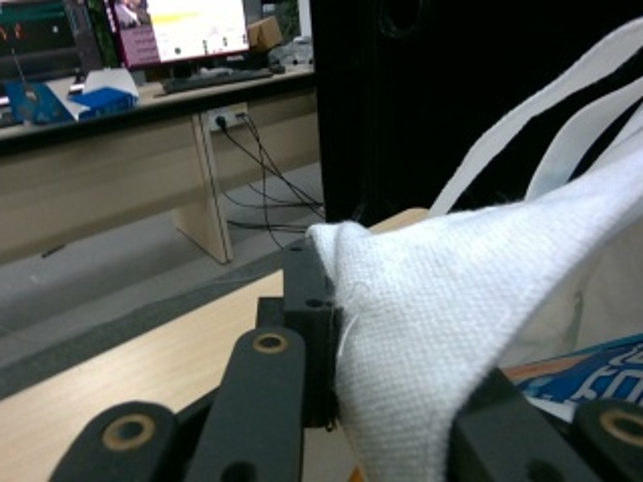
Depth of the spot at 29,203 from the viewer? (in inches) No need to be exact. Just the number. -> 54
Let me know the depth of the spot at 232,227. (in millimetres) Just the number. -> 2257
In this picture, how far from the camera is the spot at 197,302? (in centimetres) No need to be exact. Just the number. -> 171
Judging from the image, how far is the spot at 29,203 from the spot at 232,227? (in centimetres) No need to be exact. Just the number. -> 102
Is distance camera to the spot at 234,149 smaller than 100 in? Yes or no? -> yes
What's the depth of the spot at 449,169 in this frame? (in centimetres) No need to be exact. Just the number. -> 140
